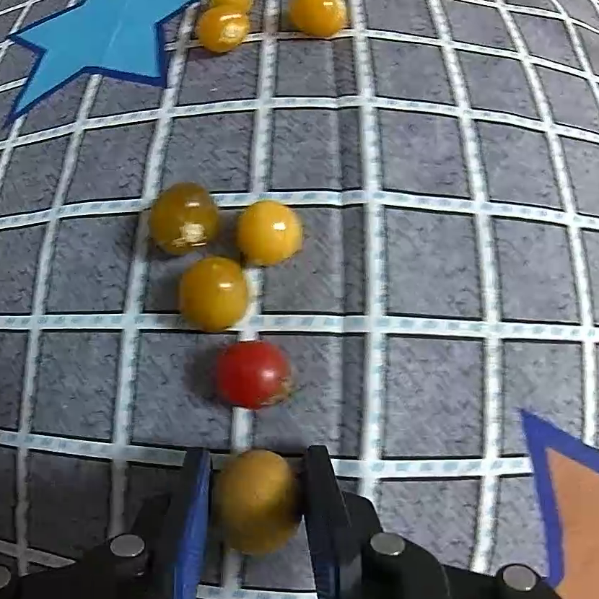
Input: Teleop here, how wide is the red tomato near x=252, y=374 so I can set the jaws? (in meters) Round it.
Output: About 0.02 m, judging by the image.
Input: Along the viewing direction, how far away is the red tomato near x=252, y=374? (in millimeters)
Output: The camera is 116 mm from the red tomato near x=252, y=374.
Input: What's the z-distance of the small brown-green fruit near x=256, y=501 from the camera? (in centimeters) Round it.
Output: It's roughly 10 cm from the lens.
